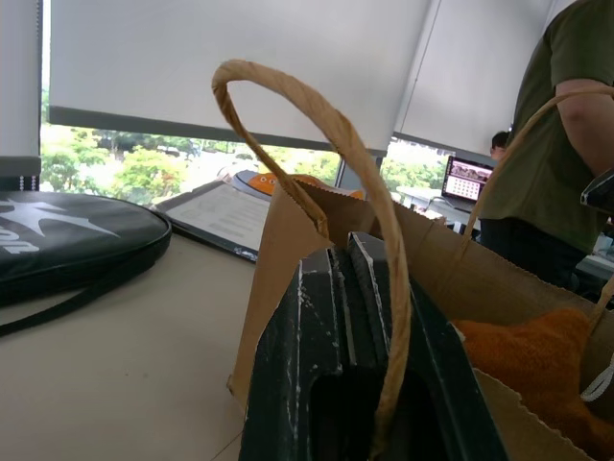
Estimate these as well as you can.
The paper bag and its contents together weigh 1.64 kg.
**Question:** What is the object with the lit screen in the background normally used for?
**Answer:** It is a laptop, normally used for computer work such as browsing, typing or viewing files.

**Question:** How far does the camera sit from the person at x=567, y=126?
**Answer:** 84.3 cm

**Question:** How far does the point at x=37, y=40 sit from the point at x=362, y=305?
**Answer:** 58.8 cm

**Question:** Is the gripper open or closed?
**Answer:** The gripper looks closed, with its finger tips together.

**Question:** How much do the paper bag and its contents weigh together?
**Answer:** 1.64 kg

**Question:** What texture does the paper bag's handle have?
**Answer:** A twisted, rope-like texture.

**Question:** Next: depth of the point at x=26, y=92 minus depth of the point at x=362, y=305.
**Answer:** 41.8 cm

